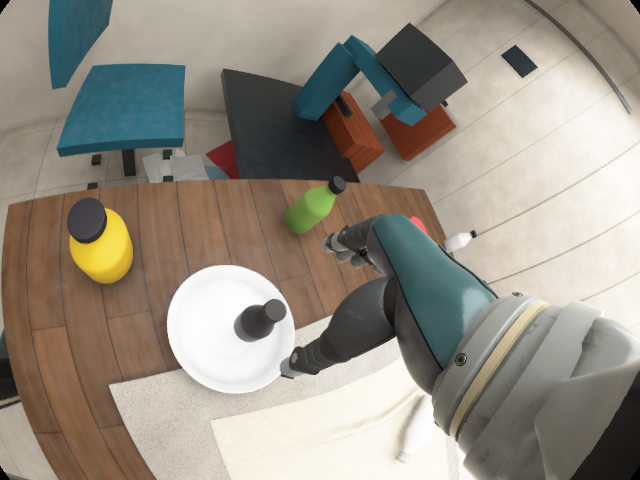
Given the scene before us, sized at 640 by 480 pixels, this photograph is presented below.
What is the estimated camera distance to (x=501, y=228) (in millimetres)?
1063

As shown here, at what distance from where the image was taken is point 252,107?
0.994 m

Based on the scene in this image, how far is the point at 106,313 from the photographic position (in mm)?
274

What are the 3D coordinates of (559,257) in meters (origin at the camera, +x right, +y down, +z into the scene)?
(1.279, 0.093, 0.794)

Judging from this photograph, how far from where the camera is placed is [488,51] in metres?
0.846

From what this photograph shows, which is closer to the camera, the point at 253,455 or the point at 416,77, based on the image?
the point at 253,455

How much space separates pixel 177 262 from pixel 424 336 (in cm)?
44.3

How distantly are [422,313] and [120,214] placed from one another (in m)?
0.512

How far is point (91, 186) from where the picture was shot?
79.5cm

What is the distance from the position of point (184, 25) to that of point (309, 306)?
59.35 inches

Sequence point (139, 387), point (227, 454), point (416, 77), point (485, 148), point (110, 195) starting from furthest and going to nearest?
point (485, 148)
point (416, 77)
point (110, 195)
point (227, 454)
point (139, 387)

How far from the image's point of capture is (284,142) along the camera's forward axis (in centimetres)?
101.8

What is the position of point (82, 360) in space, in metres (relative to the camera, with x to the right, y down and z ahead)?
(-0.398, 0.202, 0.212)

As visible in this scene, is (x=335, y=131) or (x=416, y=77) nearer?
(x=416, y=77)

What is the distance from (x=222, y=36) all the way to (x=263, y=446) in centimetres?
174.5

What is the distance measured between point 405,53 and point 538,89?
2.932ft

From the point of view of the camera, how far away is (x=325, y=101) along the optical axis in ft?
3.631

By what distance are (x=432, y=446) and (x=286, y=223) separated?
88.8 centimetres

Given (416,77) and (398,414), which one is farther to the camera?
(416,77)

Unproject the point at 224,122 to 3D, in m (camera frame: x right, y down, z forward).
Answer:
(-0.706, -0.869, 1.501)

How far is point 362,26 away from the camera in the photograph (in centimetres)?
111.6

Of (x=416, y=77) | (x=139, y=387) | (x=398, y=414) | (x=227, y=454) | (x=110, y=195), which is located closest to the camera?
(x=139, y=387)

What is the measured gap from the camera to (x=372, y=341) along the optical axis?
0.320ft
